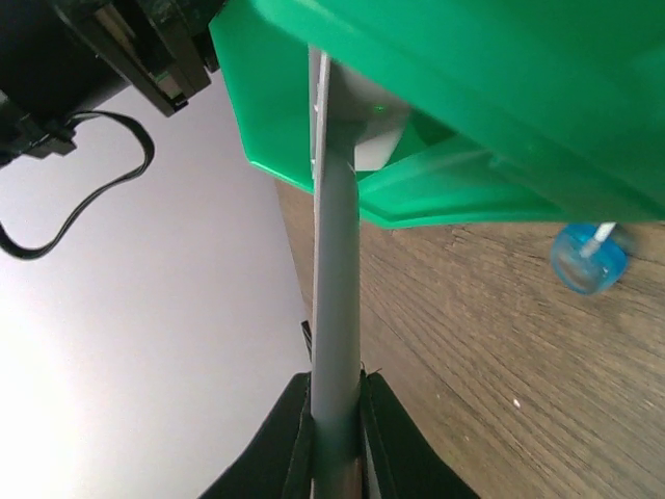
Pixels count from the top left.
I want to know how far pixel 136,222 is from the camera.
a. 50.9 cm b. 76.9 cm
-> a.
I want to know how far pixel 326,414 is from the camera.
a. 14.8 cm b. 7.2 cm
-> b.
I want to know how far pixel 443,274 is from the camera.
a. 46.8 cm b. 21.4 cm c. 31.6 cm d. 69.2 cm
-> b.
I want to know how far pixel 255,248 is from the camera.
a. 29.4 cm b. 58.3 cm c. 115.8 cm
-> b.
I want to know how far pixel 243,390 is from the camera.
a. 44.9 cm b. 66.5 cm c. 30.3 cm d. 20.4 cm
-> b.
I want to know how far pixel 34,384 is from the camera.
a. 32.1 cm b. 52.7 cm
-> b.
